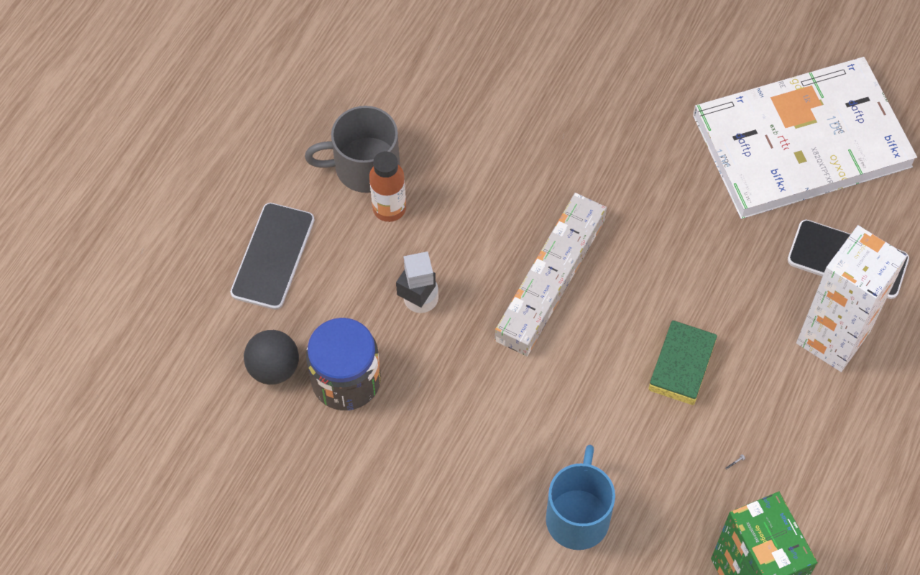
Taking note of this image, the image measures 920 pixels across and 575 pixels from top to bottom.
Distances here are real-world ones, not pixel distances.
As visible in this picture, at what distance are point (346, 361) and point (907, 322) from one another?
2.297 feet

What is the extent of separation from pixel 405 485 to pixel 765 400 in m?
0.449

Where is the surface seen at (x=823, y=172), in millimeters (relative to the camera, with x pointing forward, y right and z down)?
(2203, 465, -147)

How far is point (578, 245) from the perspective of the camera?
2147 mm

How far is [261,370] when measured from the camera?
6.737 feet

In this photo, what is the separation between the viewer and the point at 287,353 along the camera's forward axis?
2.058 metres

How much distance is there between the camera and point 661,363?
2084mm

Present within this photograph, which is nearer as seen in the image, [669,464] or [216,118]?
[669,464]

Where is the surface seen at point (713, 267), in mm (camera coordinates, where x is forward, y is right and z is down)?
(2172, 320, -26)

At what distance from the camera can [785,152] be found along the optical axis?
221.7 cm

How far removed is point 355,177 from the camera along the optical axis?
2.191m

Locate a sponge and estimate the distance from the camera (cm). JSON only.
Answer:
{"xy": [682, 362], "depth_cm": 208.5}

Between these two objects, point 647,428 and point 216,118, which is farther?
point 216,118

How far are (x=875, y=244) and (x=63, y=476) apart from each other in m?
0.987

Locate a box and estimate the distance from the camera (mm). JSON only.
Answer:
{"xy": [550, 274], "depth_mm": 2128}

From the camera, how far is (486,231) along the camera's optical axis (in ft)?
7.208

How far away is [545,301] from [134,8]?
2.371 feet

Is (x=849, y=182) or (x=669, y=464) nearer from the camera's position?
(x=669, y=464)

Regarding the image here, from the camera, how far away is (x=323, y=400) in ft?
6.809
